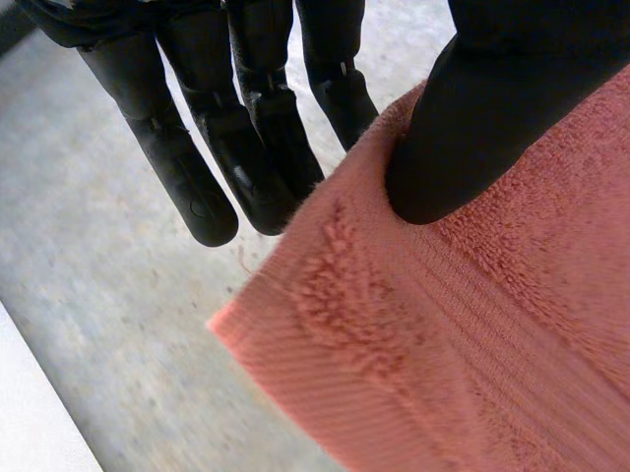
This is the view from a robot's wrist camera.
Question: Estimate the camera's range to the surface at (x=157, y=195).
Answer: Approx. 67.9 cm.

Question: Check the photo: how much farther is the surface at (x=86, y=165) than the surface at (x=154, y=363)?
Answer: Approx. 14.5 cm.

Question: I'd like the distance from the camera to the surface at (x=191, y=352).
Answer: Approx. 58.5 cm.

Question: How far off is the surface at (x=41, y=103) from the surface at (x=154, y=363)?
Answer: Approx. 63.4 cm.

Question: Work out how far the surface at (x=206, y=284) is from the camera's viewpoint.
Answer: Approx. 60.7 cm.

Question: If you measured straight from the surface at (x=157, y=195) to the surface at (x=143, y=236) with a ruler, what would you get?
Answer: Approx. 7.7 cm.

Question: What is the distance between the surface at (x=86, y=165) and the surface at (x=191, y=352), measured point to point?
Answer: Approx. 43.7 cm.

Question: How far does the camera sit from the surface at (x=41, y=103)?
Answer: Approx. 82.5 cm.

